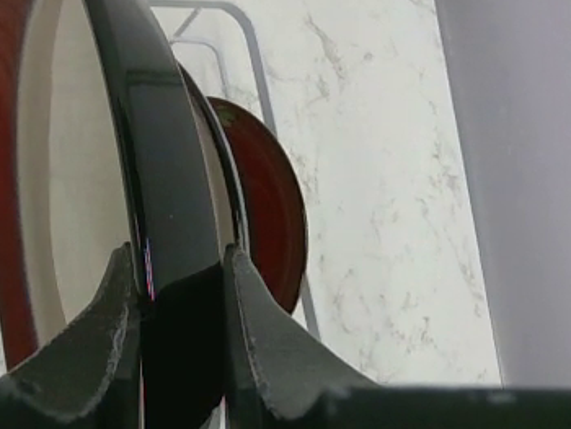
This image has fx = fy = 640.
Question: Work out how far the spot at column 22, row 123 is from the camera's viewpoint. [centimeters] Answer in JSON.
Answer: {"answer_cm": 24.7}

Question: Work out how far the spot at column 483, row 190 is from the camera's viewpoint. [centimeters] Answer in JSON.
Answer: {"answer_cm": 74.1}

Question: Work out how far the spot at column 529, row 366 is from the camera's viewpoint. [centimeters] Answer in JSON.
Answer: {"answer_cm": 70.4}

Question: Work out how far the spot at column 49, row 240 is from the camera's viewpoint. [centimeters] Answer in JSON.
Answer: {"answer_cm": 25.0}

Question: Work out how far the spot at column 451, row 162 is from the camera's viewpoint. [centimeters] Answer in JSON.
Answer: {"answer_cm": 66.6}

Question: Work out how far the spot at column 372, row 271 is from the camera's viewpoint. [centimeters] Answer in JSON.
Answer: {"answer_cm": 57.3}

